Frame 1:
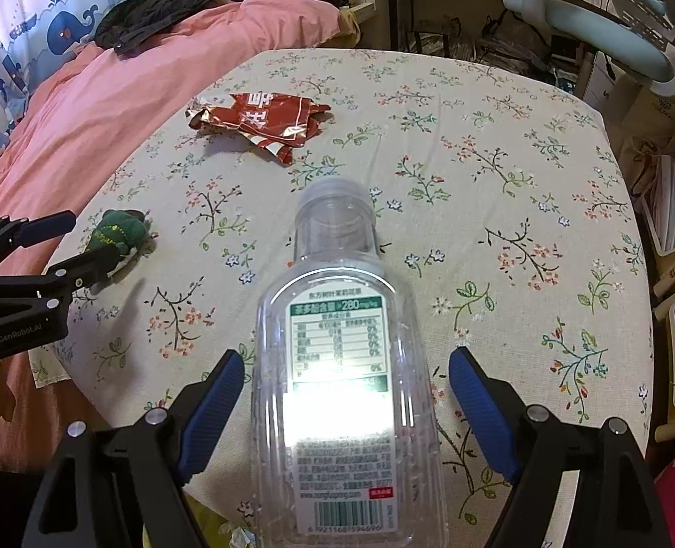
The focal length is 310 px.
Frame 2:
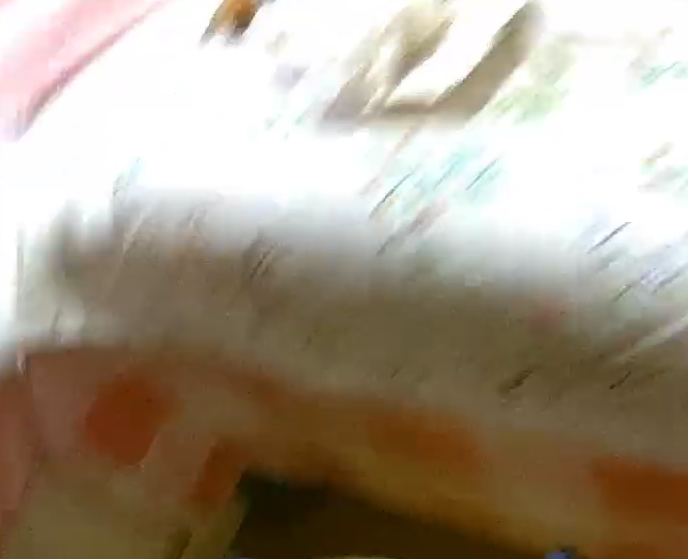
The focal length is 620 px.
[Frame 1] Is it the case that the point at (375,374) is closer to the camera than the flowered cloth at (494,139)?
yes
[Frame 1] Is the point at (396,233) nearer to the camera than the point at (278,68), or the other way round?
point at (396,233)
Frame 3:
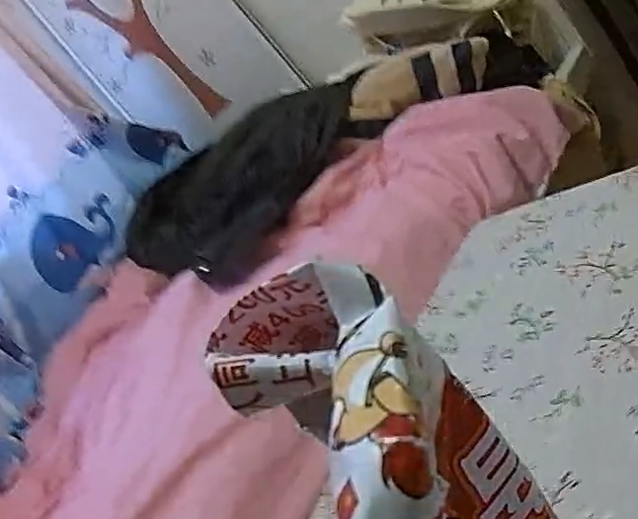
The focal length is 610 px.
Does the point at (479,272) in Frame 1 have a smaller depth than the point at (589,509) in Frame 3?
yes
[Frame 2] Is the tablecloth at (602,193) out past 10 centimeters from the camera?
yes
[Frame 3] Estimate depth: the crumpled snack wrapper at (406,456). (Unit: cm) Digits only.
9.0
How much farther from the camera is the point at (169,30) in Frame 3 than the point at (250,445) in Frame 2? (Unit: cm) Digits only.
121.2
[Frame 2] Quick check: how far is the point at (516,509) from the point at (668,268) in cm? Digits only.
18.0
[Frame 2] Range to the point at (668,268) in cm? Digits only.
13.9
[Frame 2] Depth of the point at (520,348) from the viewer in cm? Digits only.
15.4
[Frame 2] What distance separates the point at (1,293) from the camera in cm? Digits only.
27.4
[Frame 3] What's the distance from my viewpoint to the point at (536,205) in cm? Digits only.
52.6
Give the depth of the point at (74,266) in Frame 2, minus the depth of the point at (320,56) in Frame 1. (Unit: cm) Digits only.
-10.7
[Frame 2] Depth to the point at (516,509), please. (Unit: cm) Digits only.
27.6
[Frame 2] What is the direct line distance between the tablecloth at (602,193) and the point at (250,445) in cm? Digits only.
30.1
